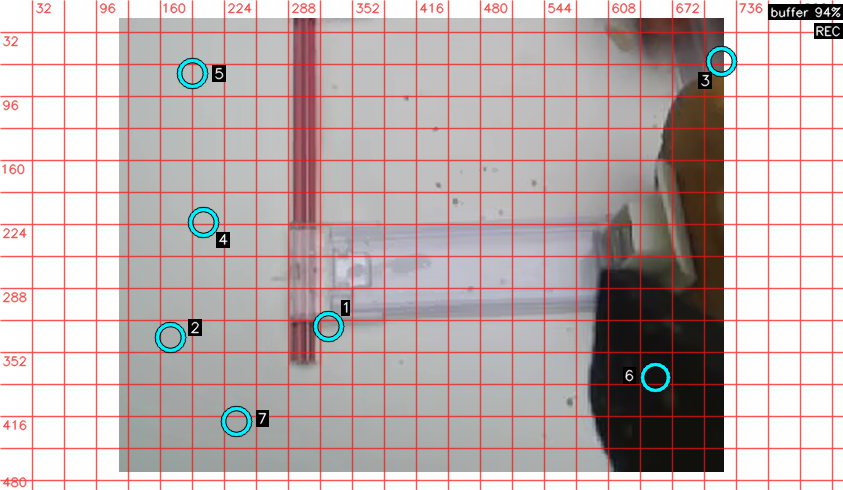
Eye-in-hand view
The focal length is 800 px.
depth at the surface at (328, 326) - 32.0 centimetres
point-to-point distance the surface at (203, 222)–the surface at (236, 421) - 8.0 centimetres
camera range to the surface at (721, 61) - 35.3 centimetres
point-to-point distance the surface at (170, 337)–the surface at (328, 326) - 6.2 centimetres
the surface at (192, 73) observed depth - 34.9 centimetres
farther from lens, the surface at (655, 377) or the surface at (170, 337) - The surface at (170, 337)
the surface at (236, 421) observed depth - 30.9 centimetres
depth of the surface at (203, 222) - 33.0 centimetres
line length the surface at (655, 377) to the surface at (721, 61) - 28.3 centimetres
